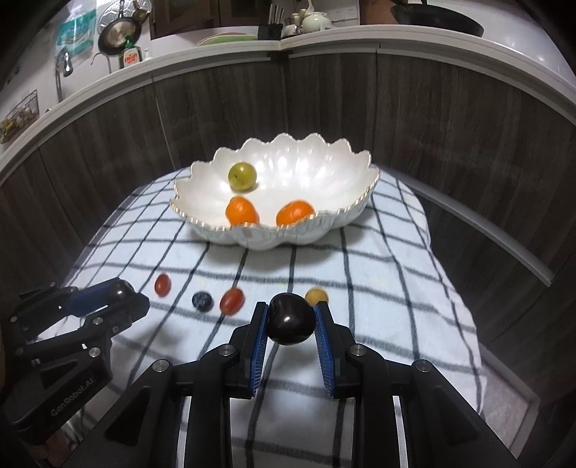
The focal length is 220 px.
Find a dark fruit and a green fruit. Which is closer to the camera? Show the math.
Dark fruit: pixel (291, 315), depth: about 10.5 cm
Green fruit: pixel (243, 172), depth: about 33.3 cm
Depths: 10.5 < 33.3
Closer: dark fruit
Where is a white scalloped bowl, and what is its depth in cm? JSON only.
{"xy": [337, 179], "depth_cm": 33.9}
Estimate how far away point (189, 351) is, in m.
0.171
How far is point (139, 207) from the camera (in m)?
0.371
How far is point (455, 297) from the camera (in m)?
0.182
